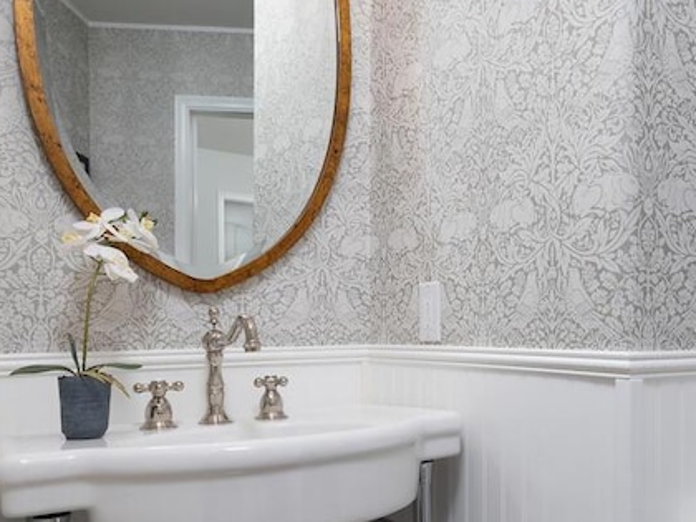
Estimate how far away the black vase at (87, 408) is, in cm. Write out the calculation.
Edge pixels: (84, 374), (84, 442)
True size ≈ 9.9 cm
Size in pixels = 442 - 374 = 68 px
Focal length ≈ 710 px
Depth = focal length × true size / size in pixels = 710 × 9.9 / 68 = 103.4 cm
